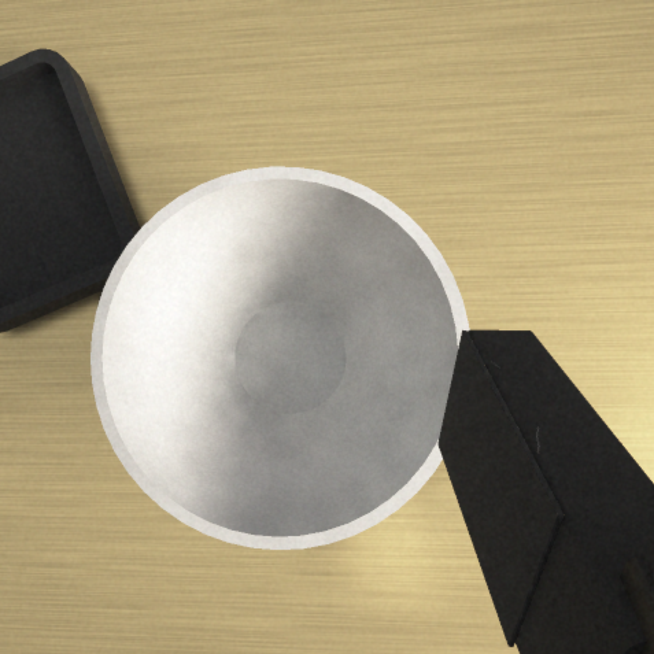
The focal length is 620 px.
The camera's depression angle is 86°.
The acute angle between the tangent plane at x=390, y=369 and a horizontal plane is 56°.
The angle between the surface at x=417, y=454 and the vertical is 15°.
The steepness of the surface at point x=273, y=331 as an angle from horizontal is 0°.
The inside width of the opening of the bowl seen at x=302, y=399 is 9.1 centimeters.
